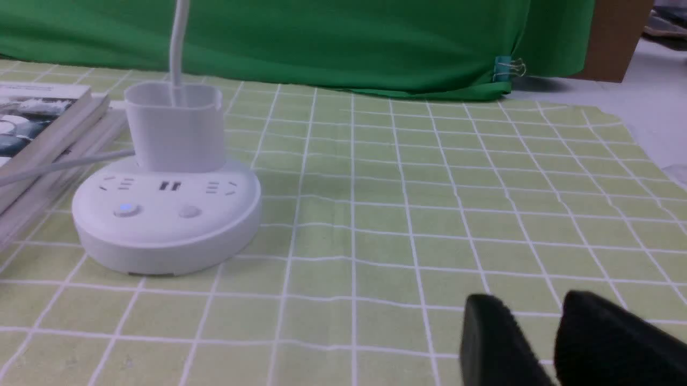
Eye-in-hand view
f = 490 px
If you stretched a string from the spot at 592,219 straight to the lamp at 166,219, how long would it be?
Around 0.342 metres, point to point.
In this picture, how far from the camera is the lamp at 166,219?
Estimated at 0.332 metres.
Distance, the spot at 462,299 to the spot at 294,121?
0.292 metres
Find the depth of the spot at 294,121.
About 0.534 metres.
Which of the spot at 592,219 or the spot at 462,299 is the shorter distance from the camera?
The spot at 462,299 is in front.
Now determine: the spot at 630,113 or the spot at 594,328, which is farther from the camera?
That's the spot at 630,113.
